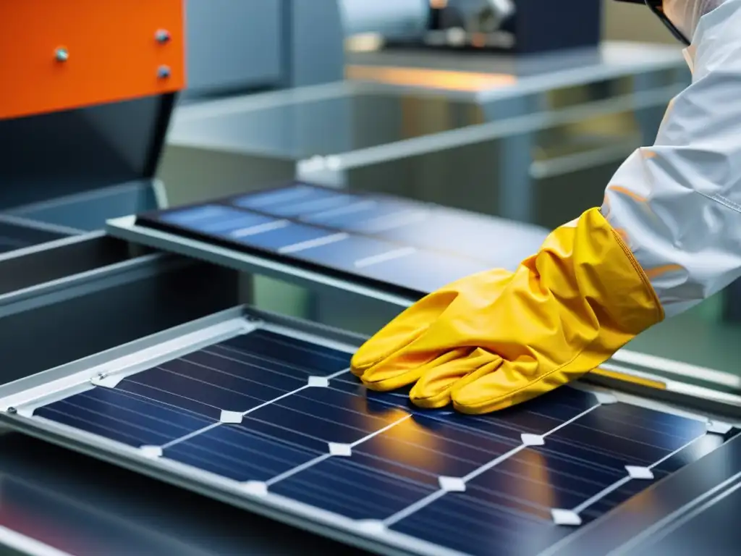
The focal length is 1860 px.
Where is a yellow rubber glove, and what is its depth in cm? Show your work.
Pixel: (517, 324)
Edge pixels: (365, 384), (643, 273)
Apparent size = sqrt((643 - 365)^2 + (384 - 273)^2) = 299 px
Actual size: about 27.0 cm
Depth = focal length * actual size / apparent size = 1860 * 27.0 / 299 = 168.0 cm
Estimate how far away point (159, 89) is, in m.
2.361
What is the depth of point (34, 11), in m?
2.166
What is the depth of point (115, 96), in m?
2.294
